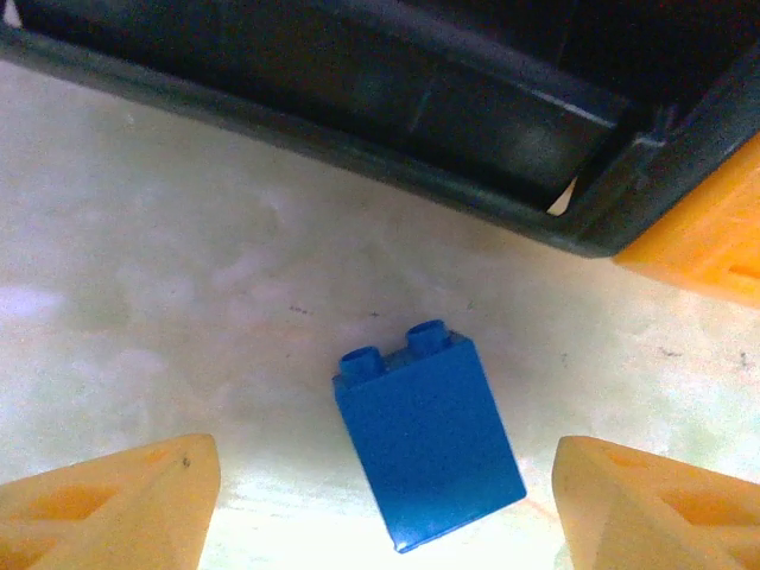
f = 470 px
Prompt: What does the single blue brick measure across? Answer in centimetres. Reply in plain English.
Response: Width-wise, the single blue brick comes in at 3.1 cm.

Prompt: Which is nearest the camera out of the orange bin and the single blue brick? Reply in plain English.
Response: In the comparison between the orange bin and the single blue brick, the closer to the camera is the orange bin.

